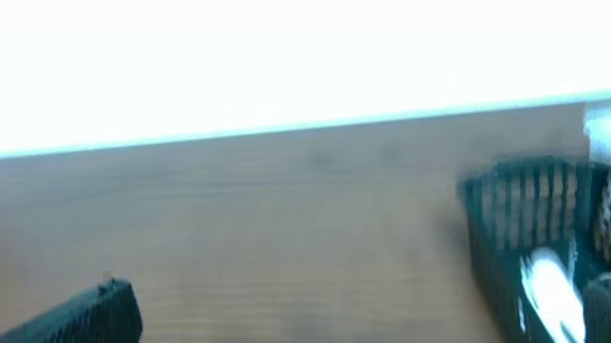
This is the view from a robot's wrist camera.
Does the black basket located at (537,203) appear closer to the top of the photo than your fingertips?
yes

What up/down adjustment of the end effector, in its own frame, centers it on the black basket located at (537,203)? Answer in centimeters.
down: 14.6

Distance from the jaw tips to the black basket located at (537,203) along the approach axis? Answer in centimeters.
25.5

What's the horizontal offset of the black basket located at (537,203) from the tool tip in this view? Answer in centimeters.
right: 15.0

